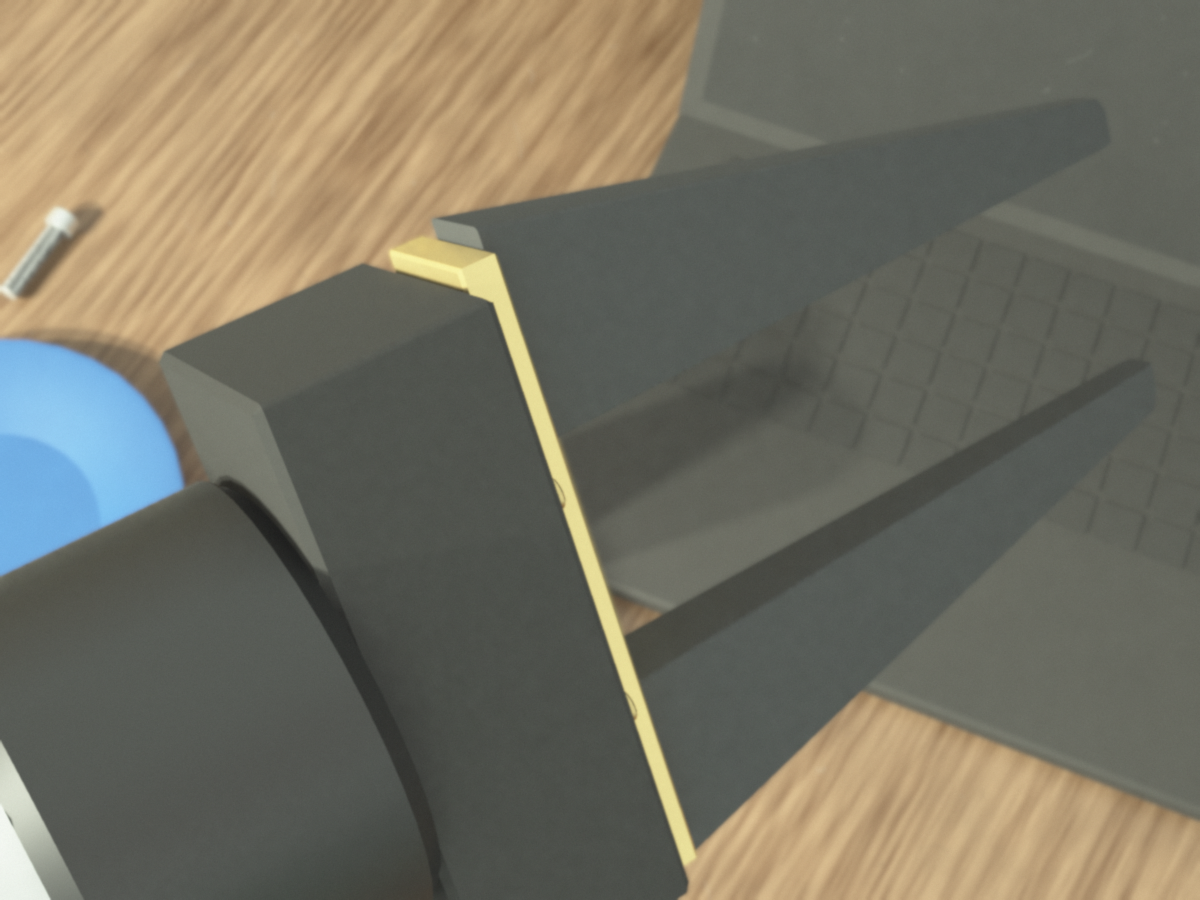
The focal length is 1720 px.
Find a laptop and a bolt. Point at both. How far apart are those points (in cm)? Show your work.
Laptop: pixel (955, 368), depth: about 69.2 cm
Bolt: pixel (41, 250), depth: about 71.9 cm
Difference in the image plane: about 38.0 cm
Depth difference = 71.9 - 69.2 = 2.7 cm
Straight-line distance = sqrt(difference in the image plane^2 + depth difference^2) = sqrt(38.0^2 + 2.7^2) = 38.1 cm
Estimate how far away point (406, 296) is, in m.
0.222
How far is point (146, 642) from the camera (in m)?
0.199
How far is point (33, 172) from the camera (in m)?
0.746
